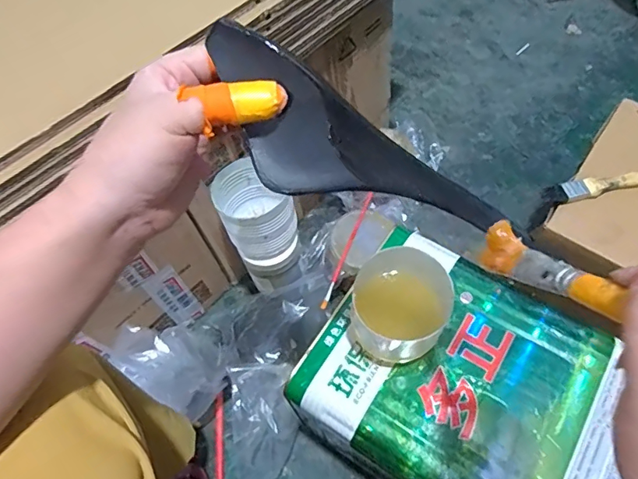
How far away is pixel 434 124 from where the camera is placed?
2.991ft

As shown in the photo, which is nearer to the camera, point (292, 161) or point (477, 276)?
point (292, 161)

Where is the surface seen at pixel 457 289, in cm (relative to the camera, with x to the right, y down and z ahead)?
(14.9, 5.4, 50.8)

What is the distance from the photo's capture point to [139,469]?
35.7 centimetres

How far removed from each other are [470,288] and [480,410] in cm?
12.7

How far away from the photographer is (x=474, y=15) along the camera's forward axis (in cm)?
106.3

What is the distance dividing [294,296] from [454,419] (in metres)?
0.321

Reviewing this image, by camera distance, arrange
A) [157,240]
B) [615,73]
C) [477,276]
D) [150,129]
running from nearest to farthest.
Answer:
1. [150,129]
2. [477,276]
3. [157,240]
4. [615,73]

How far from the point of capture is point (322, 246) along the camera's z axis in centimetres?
72.3

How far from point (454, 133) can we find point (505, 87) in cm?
15.9

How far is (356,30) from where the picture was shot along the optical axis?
0.655 meters

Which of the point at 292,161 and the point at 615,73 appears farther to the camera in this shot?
the point at 615,73

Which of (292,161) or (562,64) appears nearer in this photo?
(292,161)

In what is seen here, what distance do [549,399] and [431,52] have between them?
804 millimetres

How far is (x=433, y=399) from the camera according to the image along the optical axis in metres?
0.453

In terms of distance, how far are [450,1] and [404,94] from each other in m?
0.309

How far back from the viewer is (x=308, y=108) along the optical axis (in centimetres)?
26.8

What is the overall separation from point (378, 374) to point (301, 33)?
15.42 inches

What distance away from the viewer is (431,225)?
793 millimetres

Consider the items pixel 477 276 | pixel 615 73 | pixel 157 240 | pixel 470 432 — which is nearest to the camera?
pixel 470 432

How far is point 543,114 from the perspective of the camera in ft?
2.978

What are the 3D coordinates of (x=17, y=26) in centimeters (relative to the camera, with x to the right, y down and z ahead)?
(-40.8, -29.0, 68.3)

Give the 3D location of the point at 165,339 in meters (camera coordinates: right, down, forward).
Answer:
(-0.194, 0.127, 0.627)
